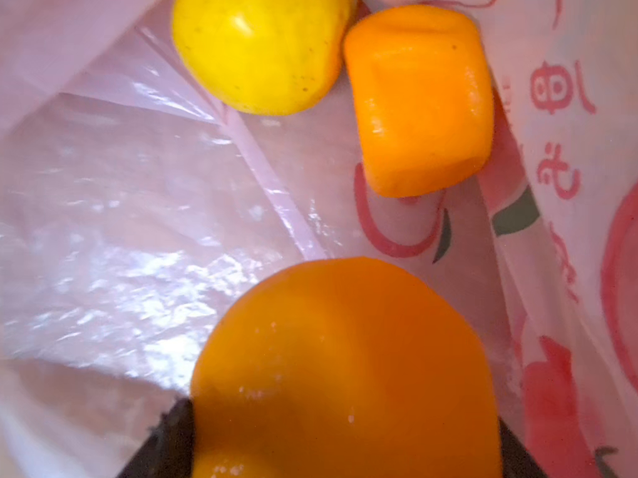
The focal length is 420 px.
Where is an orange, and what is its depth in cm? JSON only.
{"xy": [350, 462], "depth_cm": 7.2}
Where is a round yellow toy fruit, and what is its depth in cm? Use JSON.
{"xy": [258, 19], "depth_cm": 15.2}
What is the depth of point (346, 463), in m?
0.07
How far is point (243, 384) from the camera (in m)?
0.08
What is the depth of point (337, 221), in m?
0.21
